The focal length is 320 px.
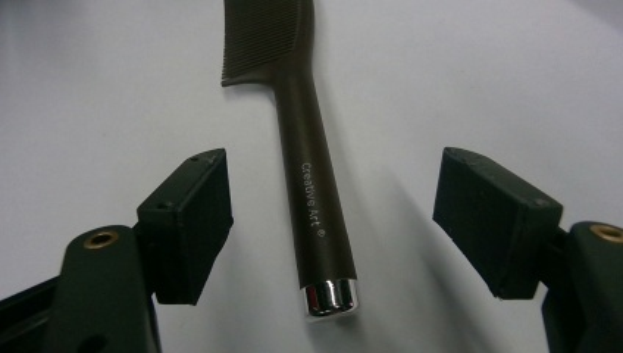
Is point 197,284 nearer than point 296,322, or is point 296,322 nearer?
point 197,284

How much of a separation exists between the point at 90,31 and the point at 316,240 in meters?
0.210

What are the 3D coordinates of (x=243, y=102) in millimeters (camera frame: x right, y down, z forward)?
(-34, -37, 159)

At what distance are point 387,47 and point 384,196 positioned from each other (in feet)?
0.263

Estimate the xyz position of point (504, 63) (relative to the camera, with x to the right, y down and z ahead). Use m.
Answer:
(0.089, -0.052, 0.146)

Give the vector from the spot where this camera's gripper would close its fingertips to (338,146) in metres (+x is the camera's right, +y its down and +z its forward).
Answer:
(0.003, -0.020, 0.028)

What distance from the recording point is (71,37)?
20.4 cm

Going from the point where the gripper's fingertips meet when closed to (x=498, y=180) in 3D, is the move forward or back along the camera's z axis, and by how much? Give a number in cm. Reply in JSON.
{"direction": "back", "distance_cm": 3.7}

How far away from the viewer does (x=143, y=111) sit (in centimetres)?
16.7

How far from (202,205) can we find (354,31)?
0.132 meters

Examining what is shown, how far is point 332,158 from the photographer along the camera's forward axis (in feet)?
0.455

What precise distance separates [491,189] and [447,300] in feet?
0.171

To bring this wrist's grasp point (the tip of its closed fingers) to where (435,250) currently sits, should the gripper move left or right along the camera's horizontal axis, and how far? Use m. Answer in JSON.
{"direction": "right", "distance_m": 0.036}

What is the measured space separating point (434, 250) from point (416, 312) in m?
0.023

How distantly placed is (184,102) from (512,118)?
0.506 feet

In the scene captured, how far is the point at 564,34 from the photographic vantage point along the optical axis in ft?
0.484

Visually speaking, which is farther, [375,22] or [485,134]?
[375,22]

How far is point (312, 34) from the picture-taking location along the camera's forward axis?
6.41 inches

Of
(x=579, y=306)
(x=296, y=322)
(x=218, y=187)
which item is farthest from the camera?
(x=296, y=322)

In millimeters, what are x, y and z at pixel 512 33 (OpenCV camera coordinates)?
(97, -69, 152)

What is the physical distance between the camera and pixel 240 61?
162 mm

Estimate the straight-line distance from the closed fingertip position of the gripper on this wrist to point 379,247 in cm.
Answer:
2.7

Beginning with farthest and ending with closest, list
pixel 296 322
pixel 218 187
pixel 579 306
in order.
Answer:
1. pixel 296 322
2. pixel 218 187
3. pixel 579 306

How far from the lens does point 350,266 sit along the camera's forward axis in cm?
10.0

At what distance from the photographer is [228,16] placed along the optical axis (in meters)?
0.184

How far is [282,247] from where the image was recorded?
12.5cm
